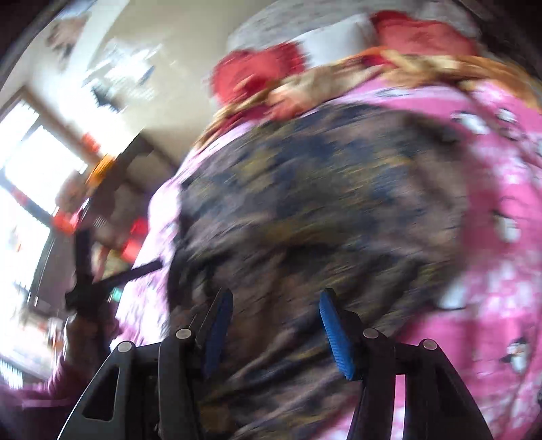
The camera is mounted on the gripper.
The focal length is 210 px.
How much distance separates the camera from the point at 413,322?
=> About 13.5 cm
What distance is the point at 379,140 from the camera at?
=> About 16.8 cm
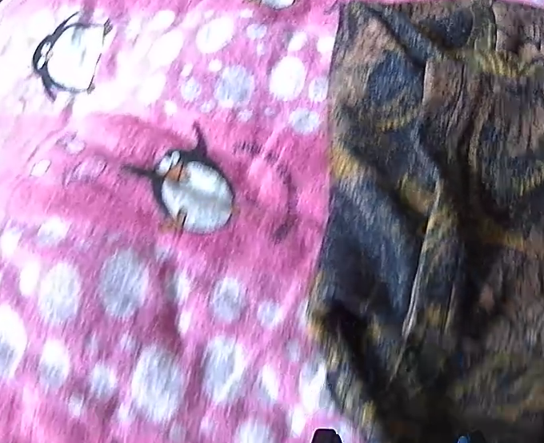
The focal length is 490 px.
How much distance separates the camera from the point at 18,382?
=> About 14.9 cm
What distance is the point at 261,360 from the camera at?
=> About 16.4 cm
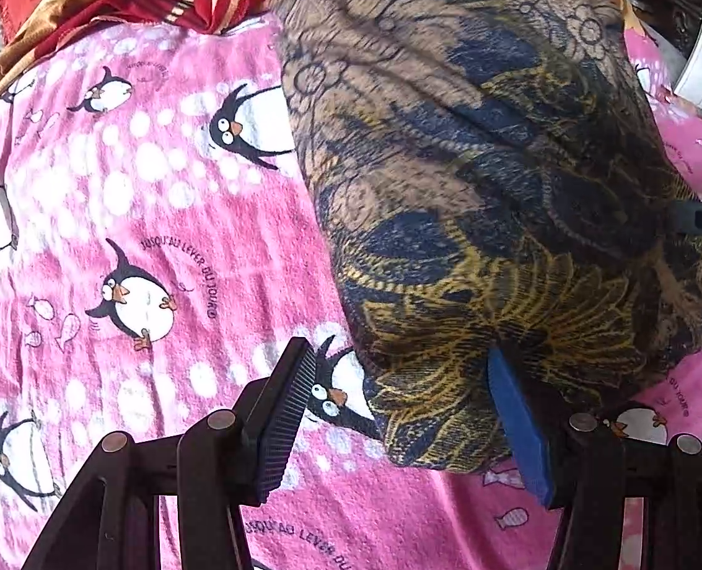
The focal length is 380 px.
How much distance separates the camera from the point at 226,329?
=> About 16.5 cm
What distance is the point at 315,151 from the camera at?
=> About 13.2 cm
